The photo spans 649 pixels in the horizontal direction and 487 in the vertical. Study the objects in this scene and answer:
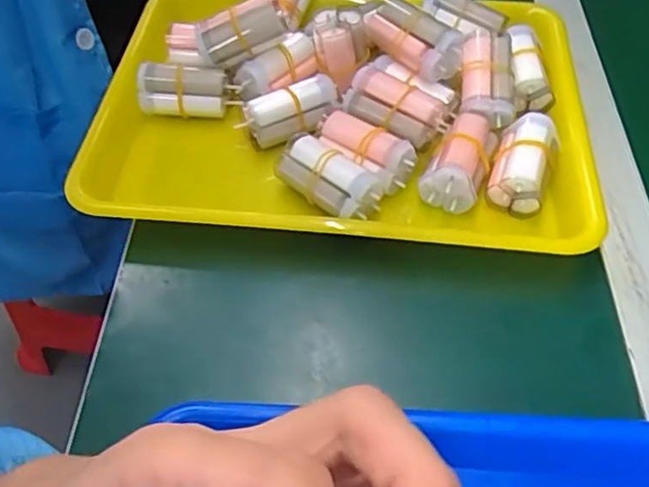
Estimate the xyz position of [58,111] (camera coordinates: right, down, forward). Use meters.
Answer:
(-0.275, -0.136, 0.645)

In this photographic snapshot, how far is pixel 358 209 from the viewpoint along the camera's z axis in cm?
39.1

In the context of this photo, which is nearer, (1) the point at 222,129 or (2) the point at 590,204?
(2) the point at 590,204

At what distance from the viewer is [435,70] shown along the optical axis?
0.438 meters

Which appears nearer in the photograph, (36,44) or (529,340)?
(529,340)

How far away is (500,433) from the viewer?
304 millimetres

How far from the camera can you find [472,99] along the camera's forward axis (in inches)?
17.14

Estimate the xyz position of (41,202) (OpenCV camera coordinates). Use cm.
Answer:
(-31.8, -4.6, 70.1)

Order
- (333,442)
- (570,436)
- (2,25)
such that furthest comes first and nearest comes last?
(2,25)
(570,436)
(333,442)

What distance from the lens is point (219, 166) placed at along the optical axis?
484 mm

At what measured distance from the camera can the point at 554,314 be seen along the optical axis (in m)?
0.391

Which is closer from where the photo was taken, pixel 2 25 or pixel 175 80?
pixel 175 80

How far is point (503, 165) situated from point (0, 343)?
116.5 centimetres

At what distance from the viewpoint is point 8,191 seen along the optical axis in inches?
27.36

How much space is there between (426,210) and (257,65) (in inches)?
6.41

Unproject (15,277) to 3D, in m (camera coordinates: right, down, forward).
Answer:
(-0.400, 0.045, 0.809)

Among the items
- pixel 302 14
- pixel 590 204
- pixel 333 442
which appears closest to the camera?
pixel 333 442

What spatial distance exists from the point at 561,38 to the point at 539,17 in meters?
0.029

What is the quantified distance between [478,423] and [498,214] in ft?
0.543

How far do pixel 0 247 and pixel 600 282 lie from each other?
26.64 inches

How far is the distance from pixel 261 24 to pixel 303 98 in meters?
0.060

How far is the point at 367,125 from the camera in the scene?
42.1 centimetres

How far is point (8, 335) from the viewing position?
1261 mm
